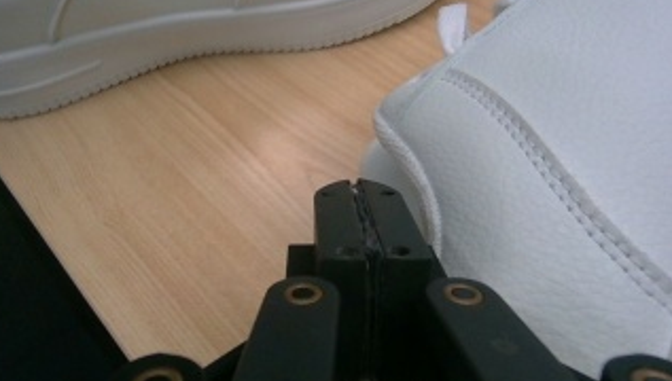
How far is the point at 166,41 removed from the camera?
0.217 metres

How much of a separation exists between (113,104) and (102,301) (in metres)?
0.102

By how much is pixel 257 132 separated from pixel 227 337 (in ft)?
0.303

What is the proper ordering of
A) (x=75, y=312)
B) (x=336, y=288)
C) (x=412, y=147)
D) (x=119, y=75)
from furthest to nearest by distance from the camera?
(x=119, y=75), (x=75, y=312), (x=412, y=147), (x=336, y=288)

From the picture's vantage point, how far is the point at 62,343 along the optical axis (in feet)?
0.544

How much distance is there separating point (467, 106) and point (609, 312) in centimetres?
5.8

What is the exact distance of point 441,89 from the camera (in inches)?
4.03

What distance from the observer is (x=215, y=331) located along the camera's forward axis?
0.167m

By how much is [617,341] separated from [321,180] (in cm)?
13.4

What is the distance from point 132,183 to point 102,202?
1.5 centimetres

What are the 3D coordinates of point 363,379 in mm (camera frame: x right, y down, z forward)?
(5, 34, 81)

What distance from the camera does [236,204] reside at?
0.631ft

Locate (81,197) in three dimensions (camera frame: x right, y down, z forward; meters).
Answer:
(-0.112, 0.003, 0.198)

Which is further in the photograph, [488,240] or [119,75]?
[119,75]

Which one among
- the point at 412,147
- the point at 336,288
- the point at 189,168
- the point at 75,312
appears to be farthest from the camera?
the point at 189,168

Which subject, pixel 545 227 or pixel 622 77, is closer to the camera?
pixel 545 227

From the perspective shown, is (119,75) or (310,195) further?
(119,75)

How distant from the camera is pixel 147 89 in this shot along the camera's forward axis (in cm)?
22.8

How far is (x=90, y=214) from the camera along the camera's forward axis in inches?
7.60

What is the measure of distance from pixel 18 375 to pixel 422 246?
163mm

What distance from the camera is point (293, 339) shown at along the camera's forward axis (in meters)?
0.060

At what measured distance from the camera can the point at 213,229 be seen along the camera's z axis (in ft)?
0.613

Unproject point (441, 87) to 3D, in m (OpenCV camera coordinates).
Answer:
(0.023, -0.022, 0.101)
